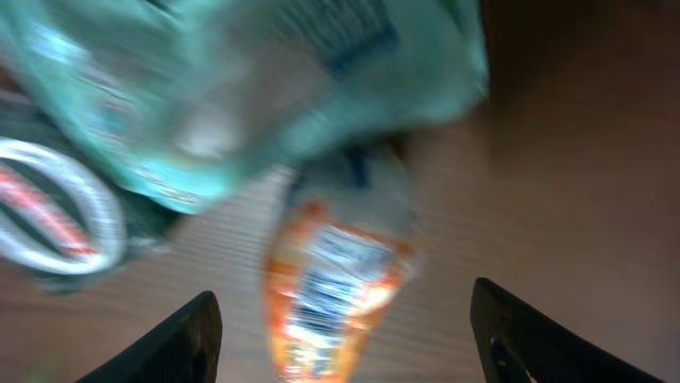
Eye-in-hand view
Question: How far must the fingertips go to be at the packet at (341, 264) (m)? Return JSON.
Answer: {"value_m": 0.020}

